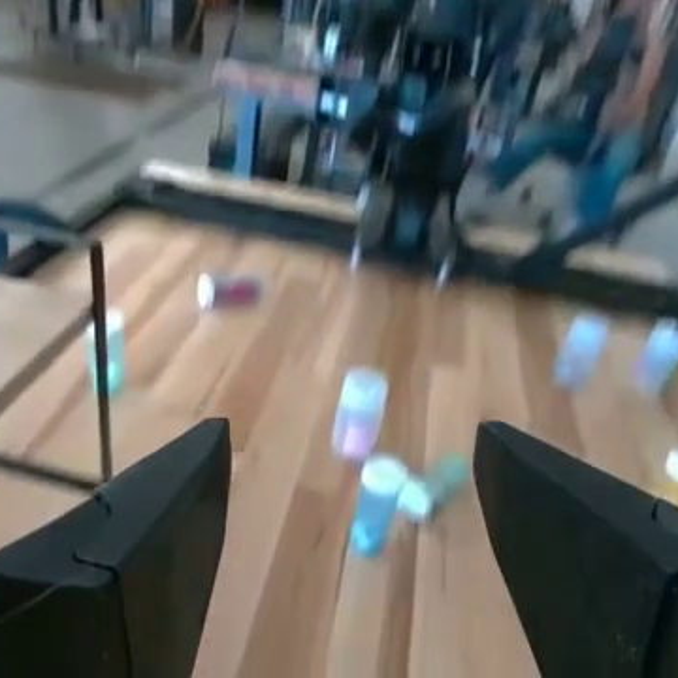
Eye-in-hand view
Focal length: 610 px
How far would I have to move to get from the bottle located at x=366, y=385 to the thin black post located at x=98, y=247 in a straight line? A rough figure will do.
Somewhere around 21 cm.
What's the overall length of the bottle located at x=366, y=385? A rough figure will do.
Maybe 7 cm.
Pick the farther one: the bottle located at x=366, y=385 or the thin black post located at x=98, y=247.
The bottle is further away.
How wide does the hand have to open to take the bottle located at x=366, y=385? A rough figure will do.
3 cm wide.
